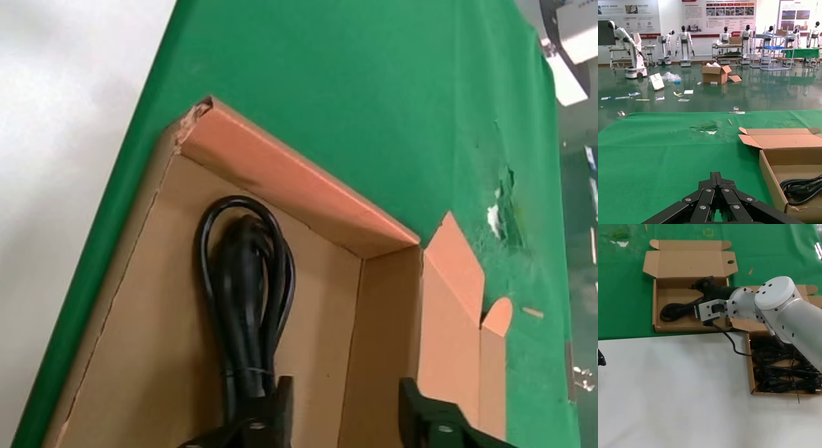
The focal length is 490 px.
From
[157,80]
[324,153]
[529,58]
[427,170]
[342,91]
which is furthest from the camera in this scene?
[529,58]

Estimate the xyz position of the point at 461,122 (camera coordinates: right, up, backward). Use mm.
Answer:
(180, 112, -530)

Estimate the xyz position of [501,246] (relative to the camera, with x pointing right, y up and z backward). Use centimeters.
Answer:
(22.5, -2.6, -53.3)

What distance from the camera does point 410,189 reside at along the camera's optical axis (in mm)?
432

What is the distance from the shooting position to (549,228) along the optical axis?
2.110ft

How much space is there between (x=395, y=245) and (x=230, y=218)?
0.119 m

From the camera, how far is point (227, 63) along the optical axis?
31.2cm

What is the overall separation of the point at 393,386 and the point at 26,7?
0.285m

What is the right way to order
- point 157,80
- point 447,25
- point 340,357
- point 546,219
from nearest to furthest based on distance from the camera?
point 157,80 < point 340,357 < point 447,25 < point 546,219

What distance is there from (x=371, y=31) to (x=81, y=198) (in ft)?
1.041

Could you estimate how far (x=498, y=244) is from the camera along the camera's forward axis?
0.529 m

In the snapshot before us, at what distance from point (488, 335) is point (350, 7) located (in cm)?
33.4

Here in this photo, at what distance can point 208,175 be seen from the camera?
28.6 cm

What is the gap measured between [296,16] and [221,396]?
0.277 m

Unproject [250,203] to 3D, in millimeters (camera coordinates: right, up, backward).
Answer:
(-28, 12, -291)

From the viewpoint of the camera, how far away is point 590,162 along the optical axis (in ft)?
11.544

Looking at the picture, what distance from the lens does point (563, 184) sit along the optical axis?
9.884 feet

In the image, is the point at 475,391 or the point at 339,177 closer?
the point at 339,177

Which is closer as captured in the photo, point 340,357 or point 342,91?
point 340,357

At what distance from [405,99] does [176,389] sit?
335 millimetres

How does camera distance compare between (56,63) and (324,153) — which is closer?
(56,63)

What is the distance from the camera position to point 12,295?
0.203m

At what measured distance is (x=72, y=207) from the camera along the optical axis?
0.227 metres
